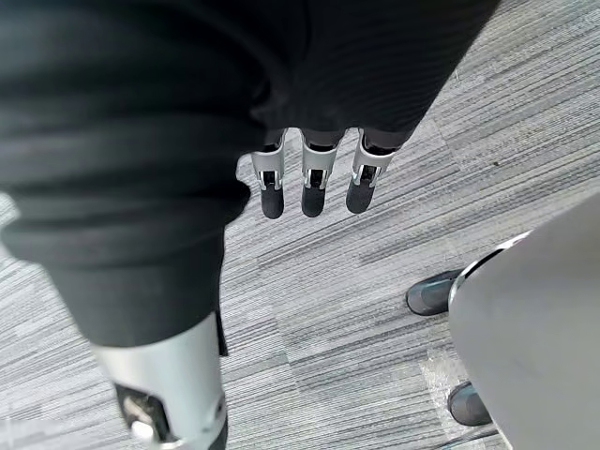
From the lens, pixel (x=524, y=270) is about 0.150 m away.
The camera depth at pixel (x=562, y=86) is 0.485 m.
Of pixel (x=207, y=327) and pixel (x=15, y=412), the shallower in depth is pixel (x=207, y=327).
Seen from the camera, of pixel (x=211, y=275) and pixel (x=402, y=136) the further one is pixel (x=402, y=136).
From the lens, pixel (x=202, y=306) is about 0.063 m away.
From pixel (x=207, y=327) to pixel (x=202, y=306) it is 0.007 m.
